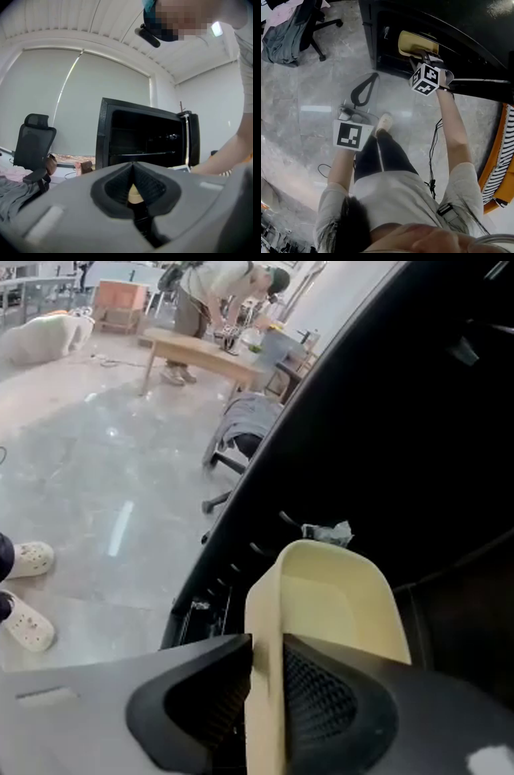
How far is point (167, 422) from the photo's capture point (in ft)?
4.13

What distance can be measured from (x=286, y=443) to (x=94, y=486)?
100.9 cm

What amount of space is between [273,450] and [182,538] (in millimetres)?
774

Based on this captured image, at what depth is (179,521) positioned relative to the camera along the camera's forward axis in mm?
879

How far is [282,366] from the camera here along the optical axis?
843 mm

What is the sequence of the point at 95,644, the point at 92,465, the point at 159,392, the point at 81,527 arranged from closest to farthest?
the point at 95,644
the point at 81,527
the point at 92,465
the point at 159,392

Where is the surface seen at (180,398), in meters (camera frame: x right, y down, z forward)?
(-0.628, -0.991, 1.515)

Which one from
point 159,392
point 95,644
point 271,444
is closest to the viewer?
point 271,444

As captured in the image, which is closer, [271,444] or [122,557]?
[271,444]

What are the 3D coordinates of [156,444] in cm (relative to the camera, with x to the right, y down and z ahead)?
(-58.1, -43.2, 110.1)

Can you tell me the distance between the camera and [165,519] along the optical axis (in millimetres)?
859

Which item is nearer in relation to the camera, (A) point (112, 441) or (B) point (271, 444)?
(B) point (271, 444)

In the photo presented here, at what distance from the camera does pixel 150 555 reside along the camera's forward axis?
0.74 metres

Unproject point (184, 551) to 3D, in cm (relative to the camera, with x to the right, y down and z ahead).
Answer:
(-30.0, 13.5, 81.0)

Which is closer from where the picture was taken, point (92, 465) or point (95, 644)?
point (95, 644)

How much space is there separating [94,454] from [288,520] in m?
1.17

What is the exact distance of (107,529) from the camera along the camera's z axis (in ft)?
2.37

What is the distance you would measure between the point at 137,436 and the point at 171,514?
0.59m

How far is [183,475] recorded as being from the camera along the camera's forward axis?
1.05 meters

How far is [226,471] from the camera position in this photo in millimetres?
1189

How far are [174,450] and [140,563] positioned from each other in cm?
70.6

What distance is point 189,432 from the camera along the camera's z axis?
128.3 centimetres

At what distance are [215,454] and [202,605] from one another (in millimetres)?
860
